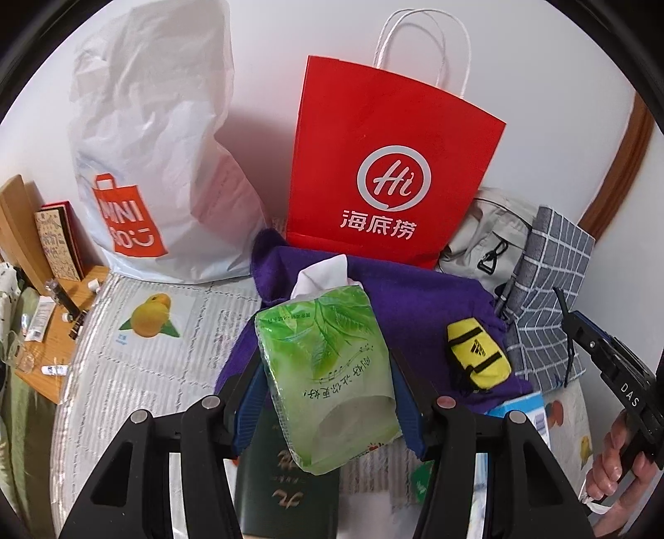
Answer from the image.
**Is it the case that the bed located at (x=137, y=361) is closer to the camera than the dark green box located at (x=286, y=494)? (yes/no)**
No.

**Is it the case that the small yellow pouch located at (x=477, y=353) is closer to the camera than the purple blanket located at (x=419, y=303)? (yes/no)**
Yes.

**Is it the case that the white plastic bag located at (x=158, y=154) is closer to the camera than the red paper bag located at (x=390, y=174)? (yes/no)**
Yes.

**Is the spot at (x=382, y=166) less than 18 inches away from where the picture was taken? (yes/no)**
Yes.

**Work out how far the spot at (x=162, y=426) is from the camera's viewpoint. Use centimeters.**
From the viewpoint of this photo, the spot at (x=162, y=426) is 6.3 centimeters away.

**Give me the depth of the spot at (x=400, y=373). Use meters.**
In camera coordinates, the spot at (x=400, y=373) has a depth of 0.091 meters.

